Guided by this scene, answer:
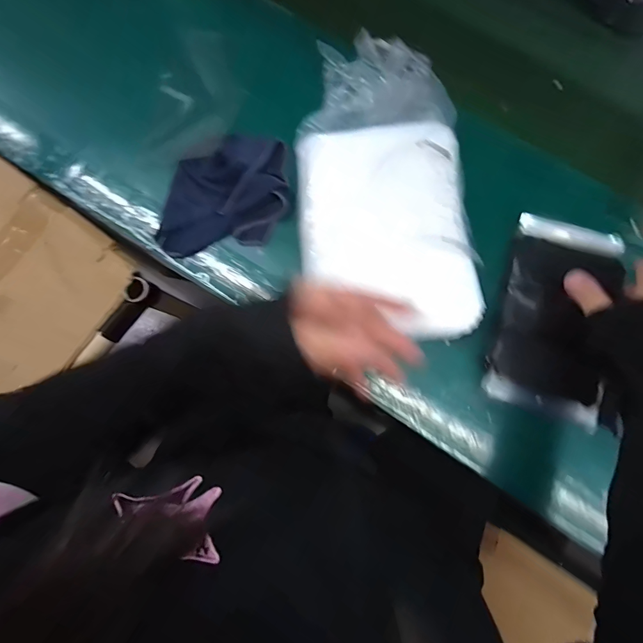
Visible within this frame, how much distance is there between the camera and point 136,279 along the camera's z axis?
0.446 metres

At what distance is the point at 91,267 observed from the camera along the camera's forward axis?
1.540 ft

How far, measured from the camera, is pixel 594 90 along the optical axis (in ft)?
1.457

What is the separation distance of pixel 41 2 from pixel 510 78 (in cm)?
90.8

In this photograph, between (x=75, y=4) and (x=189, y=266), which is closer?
(x=189, y=266)

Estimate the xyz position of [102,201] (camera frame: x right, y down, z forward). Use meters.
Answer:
(-0.250, -0.139, 0.424)

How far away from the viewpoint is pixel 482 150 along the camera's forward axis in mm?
517

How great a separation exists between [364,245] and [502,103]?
0.333 m

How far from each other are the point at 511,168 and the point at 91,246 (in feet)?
1.886

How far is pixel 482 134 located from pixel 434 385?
0.378 m

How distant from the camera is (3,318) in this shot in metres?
0.462

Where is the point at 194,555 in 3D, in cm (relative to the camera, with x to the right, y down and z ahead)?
(-6.4, 11.8, 19.5)

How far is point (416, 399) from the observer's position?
379mm

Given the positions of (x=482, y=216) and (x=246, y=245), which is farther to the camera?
(x=482, y=216)

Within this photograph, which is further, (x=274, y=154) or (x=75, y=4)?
(x=75, y=4)

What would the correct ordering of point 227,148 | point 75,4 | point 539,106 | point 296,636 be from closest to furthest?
point 296,636 → point 227,148 → point 539,106 → point 75,4

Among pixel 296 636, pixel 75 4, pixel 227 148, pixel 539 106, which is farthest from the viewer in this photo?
pixel 75 4

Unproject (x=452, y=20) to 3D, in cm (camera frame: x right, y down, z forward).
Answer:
(18.6, -42.8, 49.4)

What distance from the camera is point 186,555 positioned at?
194mm

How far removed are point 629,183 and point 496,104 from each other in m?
0.199

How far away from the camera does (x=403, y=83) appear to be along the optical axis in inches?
15.30

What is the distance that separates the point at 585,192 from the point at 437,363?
316mm

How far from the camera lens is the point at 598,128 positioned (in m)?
0.443
